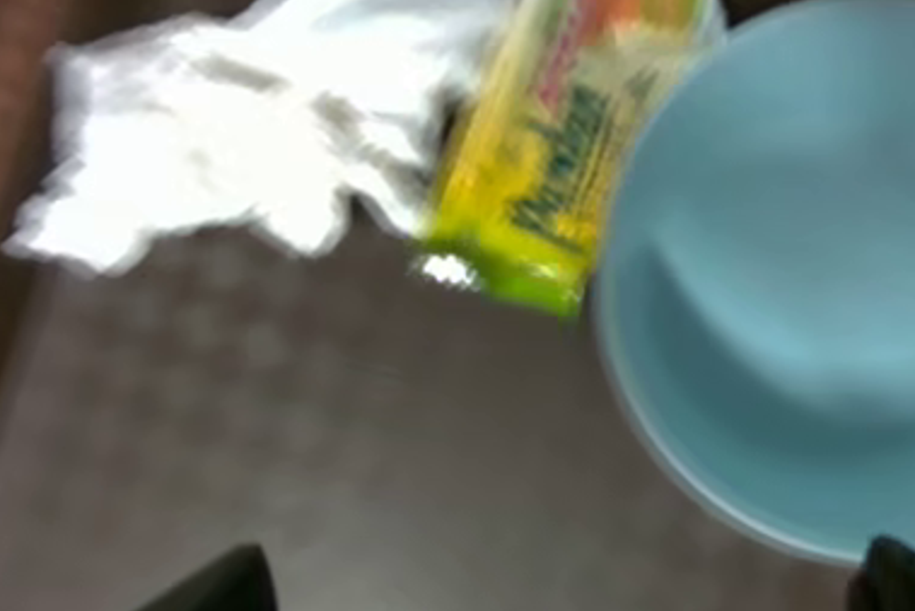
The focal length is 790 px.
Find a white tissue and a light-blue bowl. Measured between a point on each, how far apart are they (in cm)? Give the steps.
White tissue: at (245, 119), depth ≈ 19.6 cm
Light-blue bowl: at (887, 278), depth ≈ 20.5 cm
Difference in the image plane ≈ 17.0 cm
Depth difference = 20.5 - 19.6 = 0.9 cm
Straight-line distance = √(difference in the image plane² + depth difference²) = √(17.0² + 0.9²) = 17.0 cm
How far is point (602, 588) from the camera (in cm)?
21.1
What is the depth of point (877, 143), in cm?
19.8
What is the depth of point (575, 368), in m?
0.21
